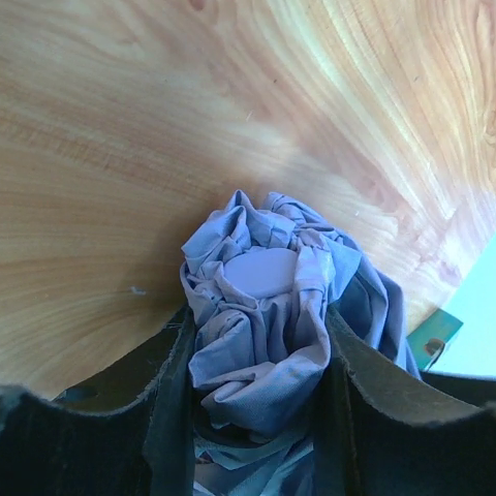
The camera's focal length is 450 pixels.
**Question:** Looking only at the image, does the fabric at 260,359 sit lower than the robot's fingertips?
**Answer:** Yes.

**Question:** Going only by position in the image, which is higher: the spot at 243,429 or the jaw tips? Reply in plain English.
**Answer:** In the image, the jaw tips appear higher than the spot at 243,429.

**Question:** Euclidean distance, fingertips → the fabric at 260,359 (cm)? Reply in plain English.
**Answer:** About 3.7 cm.

